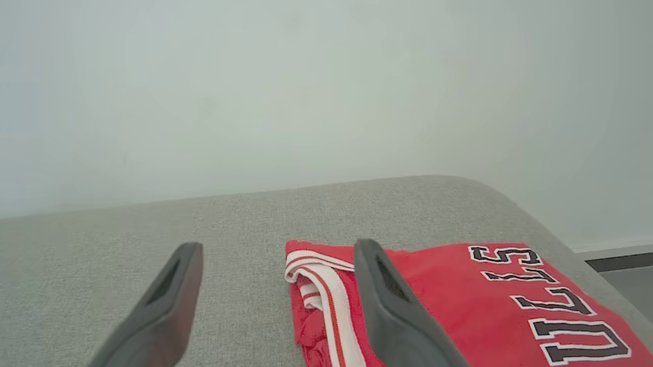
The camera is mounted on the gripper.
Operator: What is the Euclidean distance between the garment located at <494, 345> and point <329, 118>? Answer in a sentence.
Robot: Between the garment located at <494, 345> and point <329, 118>, the distance is 422 millimetres.
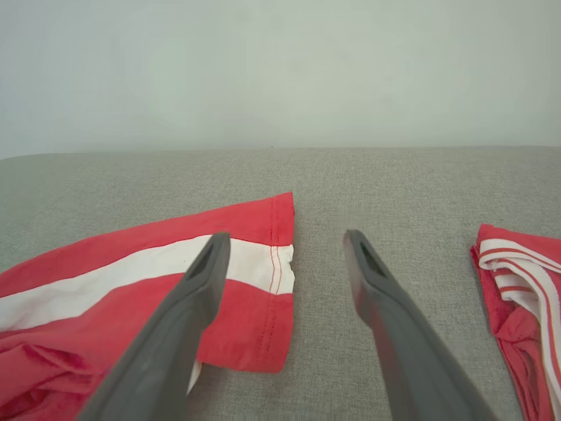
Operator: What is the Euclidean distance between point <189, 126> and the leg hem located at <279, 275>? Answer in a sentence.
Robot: Between point <189, 126> and the leg hem located at <279, 275>, the distance is 473 millimetres.
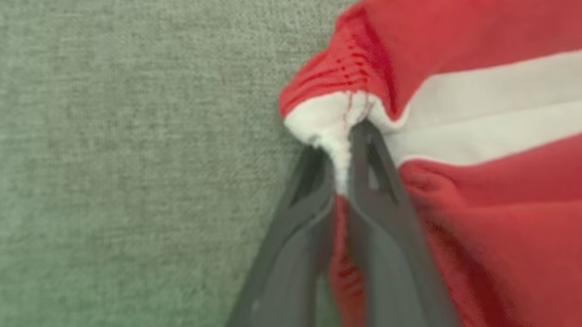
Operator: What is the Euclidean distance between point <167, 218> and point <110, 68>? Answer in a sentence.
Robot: Between point <167, 218> and point <110, 68>, the distance is 33 millimetres.
